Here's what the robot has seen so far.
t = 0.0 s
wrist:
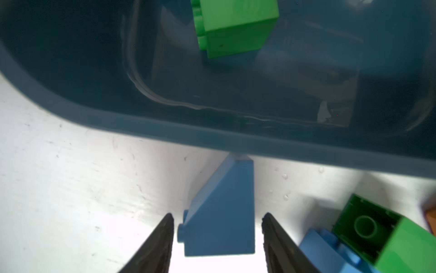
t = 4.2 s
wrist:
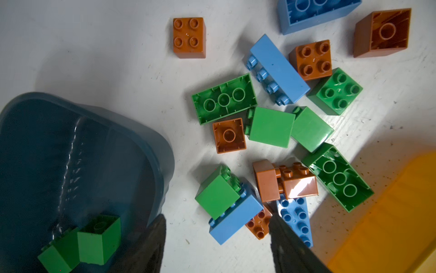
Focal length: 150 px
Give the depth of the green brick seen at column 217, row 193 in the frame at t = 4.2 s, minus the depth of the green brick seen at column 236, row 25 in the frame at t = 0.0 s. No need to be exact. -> 3 inches
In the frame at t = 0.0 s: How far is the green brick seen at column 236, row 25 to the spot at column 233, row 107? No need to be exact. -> 2 inches
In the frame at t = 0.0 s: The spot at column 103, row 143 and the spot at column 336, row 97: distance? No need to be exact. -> 7 inches
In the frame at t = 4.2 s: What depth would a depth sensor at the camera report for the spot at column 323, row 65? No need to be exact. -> 6 inches
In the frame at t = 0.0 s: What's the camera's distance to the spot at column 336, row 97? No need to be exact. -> 4 inches
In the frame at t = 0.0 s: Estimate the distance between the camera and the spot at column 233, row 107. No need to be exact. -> 4 inches
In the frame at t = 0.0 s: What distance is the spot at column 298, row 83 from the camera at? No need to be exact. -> 4 inches
